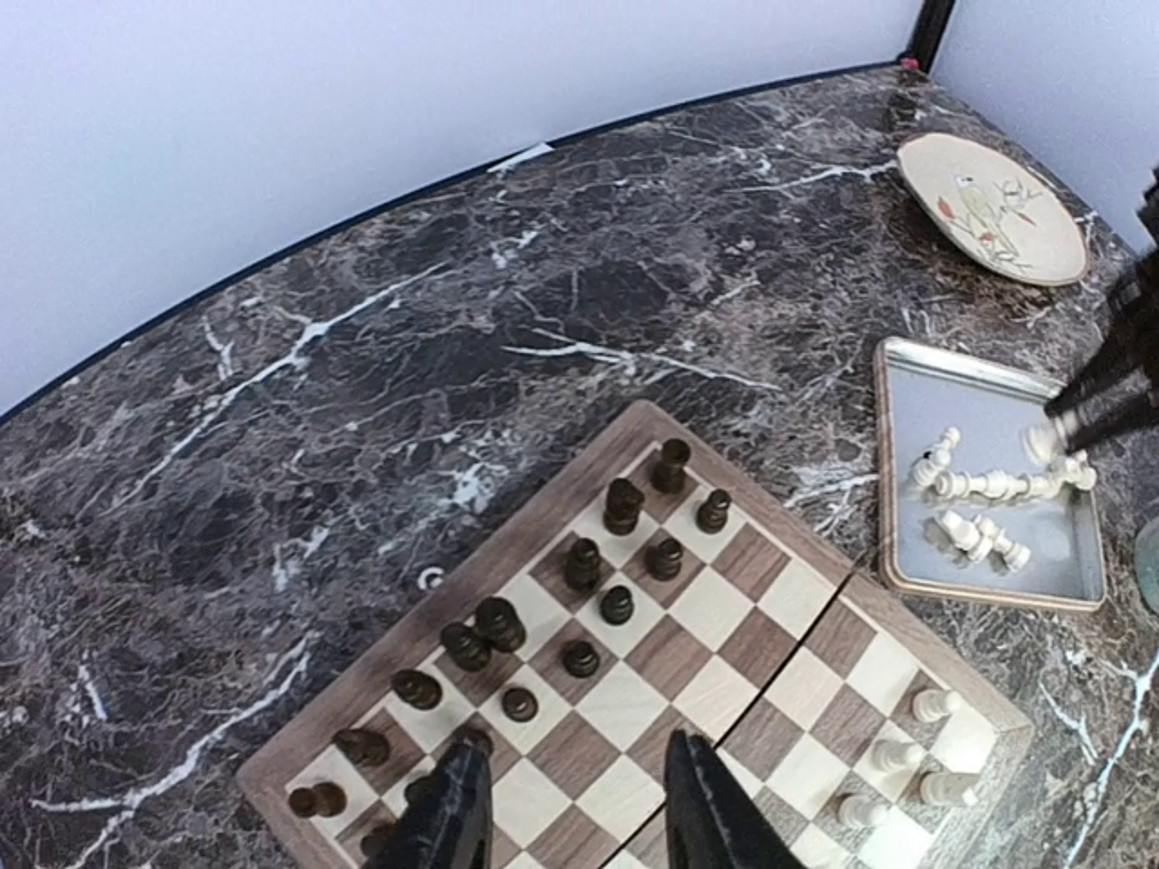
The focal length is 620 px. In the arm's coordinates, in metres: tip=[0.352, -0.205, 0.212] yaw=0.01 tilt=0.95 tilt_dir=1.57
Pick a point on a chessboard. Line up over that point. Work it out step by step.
Chessboard: at (766, 650)
Spot straight below the gripper: (570, 768)
Offset right in the image: about 0.091 m
Offset up in the image: about 0.049 m
Image right, in the arm's axes = (cos(yaw), sin(yaw)) = (cos(0.01), sin(0.01)) = (1.000, 0.010)
Image up, in the arm's axes = (-sin(yaw), cos(yaw)) = (-0.010, 1.000)
Move = offset right * image right + offset up * image up = 0.091 * (1.000, 0.010) + 0.049 * (-0.010, 1.000) = (0.091, 0.050) m
New position = tip + move = (0.352, -0.205) + (0.091, 0.050) = (0.443, -0.155) m
Length of the move = sqrt(0.091^2 + 0.050^2) = 0.104 m
Lined up before the move (within 0.02 m)? 0.104 >= 0.02, so no
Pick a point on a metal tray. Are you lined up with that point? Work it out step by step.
Metal tray: at (931, 388)
Spot straight below the gripper: (570, 768)
Offset right in the image: about 0.243 m
Offset up in the image: about 0.211 m
Image right, in the arm's axes = (cos(yaw), sin(yaw)) = (cos(0.01), sin(0.01)) = (1.000, 0.010)
Image up, in the arm's axes = (-sin(yaw), cos(yaw)) = (-0.010, 1.000)
Move = offset right * image right + offset up * image up = 0.243 * (1.000, 0.010) + 0.211 * (-0.010, 1.000) = (0.241, 0.213) m
New position = tip + move = (0.352, -0.205) + (0.241, 0.213) = (0.593, 0.008) m
Length of the move = sqrt(0.241^2 + 0.213^2) = 0.322 m
Lined up (within 0.02 m)? 0.322 >= 0.02, so no
